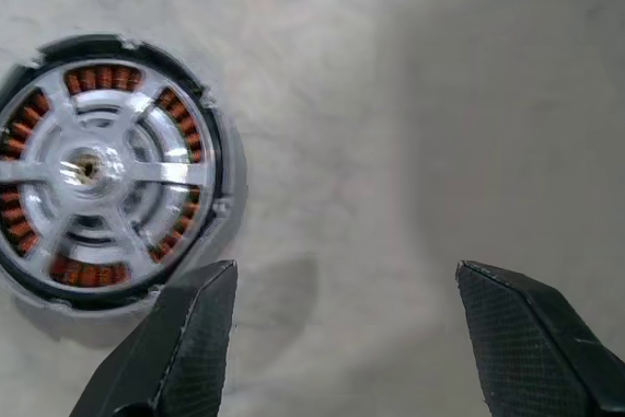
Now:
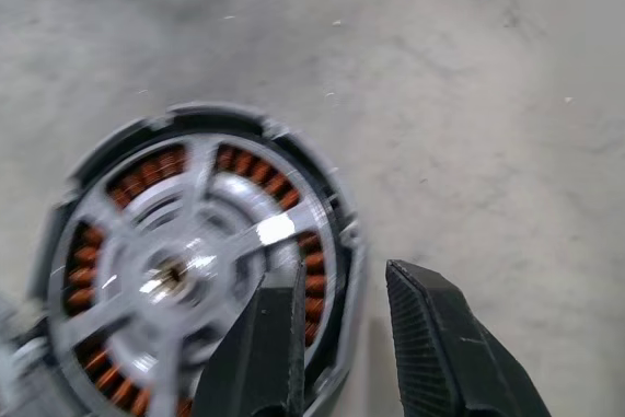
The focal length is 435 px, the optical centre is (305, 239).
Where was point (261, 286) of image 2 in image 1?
on the gripper
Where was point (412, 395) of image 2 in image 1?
on the gripper
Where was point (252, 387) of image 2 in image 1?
on the gripper
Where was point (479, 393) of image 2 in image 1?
on the gripper
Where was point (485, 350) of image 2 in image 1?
on the gripper
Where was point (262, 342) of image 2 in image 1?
on the gripper
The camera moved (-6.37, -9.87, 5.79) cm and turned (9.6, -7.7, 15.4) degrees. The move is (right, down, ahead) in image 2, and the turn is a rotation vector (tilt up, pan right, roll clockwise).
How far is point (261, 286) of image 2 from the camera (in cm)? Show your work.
In image 1: it moves with the camera, so can't triangulate
Estimated depth ≈ 8.6 cm
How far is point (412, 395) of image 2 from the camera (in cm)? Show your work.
In image 1: it moves with the camera, so can't triangulate
Estimated depth ≈ 7.9 cm
